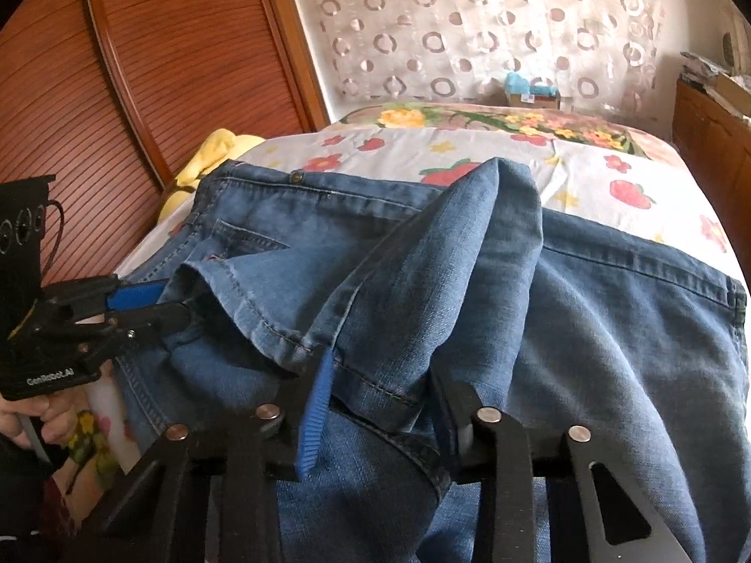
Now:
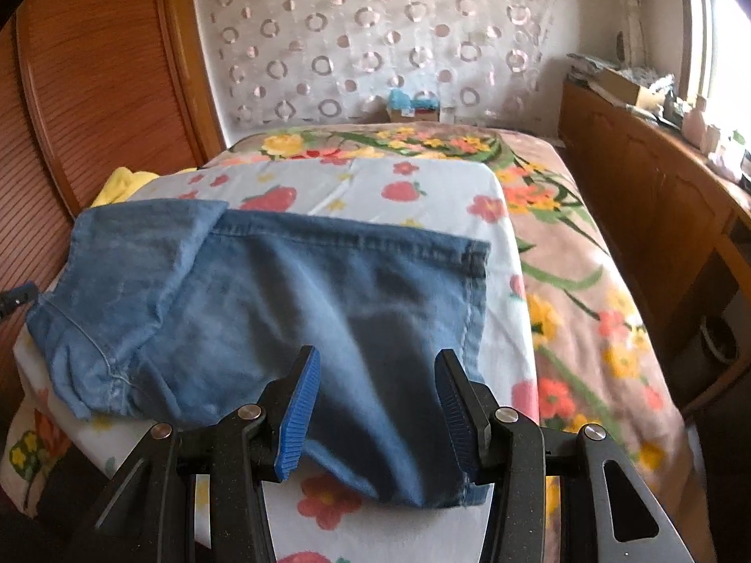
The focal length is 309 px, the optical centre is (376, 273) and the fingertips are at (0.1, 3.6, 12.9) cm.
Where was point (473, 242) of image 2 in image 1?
[732, 280]
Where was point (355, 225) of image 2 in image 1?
[623, 237]
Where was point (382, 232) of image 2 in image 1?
[657, 253]
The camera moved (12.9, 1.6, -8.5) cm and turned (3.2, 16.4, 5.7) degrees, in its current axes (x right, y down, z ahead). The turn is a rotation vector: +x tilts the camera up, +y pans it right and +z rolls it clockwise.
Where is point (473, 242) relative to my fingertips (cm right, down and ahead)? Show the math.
In image 1: (732, 280)
Lens distortion: too large to triangulate
Depth by eye ≈ 25.5 cm
Right of the camera ≈ 8.3 cm
Down from the camera ≈ -2.7 cm
From the fingertips = (right, down, depth) − fingertips = (8.3, -2.7, 25.5) − (0.1, 3.6, 12.9) = (8.2, -6.3, 12.6) cm
Between the fingers? no
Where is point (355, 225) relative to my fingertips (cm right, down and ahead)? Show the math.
In image 1: (623, 237)
Lens distortion: too large to triangulate
Depth by eye ≈ 28.4 cm
Right of the camera = (x − centre x) × depth / focal length = (355 − 376) × 28.4 / 309 = -1.9 cm
Down from the camera = (y − centre y) × depth / focal length = (225 − 273) × 28.4 / 309 = -4.4 cm
From the fingertips = (right, down, depth) − fingertips = (-1.9, -4.4, 28.4) − (0.1, 3.6, 12.9) = (-2.0, -8.0, 15.5) cm
Between the fingers? no
